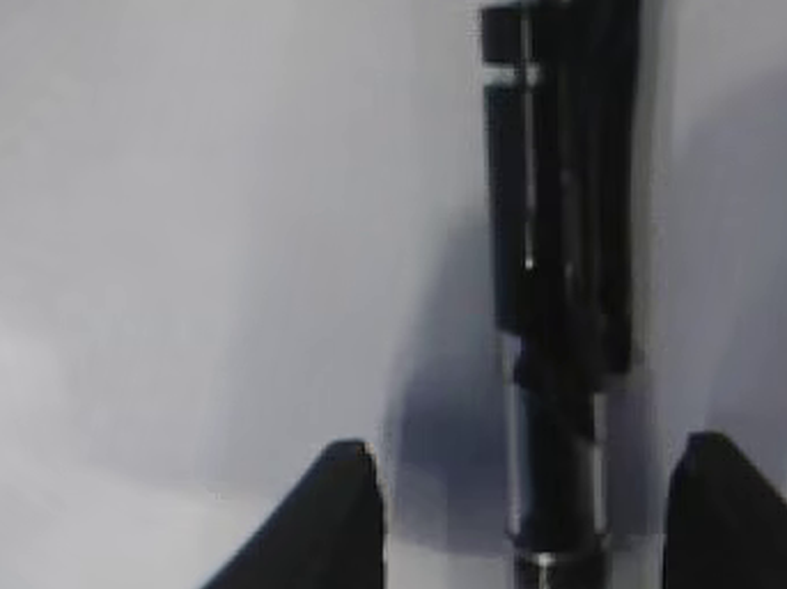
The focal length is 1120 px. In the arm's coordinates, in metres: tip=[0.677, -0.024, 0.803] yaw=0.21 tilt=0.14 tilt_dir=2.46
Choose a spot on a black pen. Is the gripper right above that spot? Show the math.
Black pen: at (558, 24)
Going straight down, the gripper lands at: (514, 469)
Error right in the picture: about 0.004 m
Error up in the picture: about 0.047 m
Picture right, in the arm's axes = (cos(yaw), sin(yaw)) = (cos(0.21), sin(0.21)) = (0.978, 0.208)
Picture up, in the arm's axes = (-sin(yaw), cos(yaw)) = (-0.208, 0.978)
Move = error right * picture right + error up * picture up = 0.004 * (0.978, 0.208) + 0.047 * (-0.208, 0.978) = (-0.006, 0.047) m
Goal = tip + move = (0.677, -0.024) + (-0.006, 0.047) = (0.671, 0.023) m
Length of the move = sqrt((-0.006)^2 + 0.047^2) = 0.047 m
Lined up (within 0.02 m)? 0.047 >= 0.02, so no
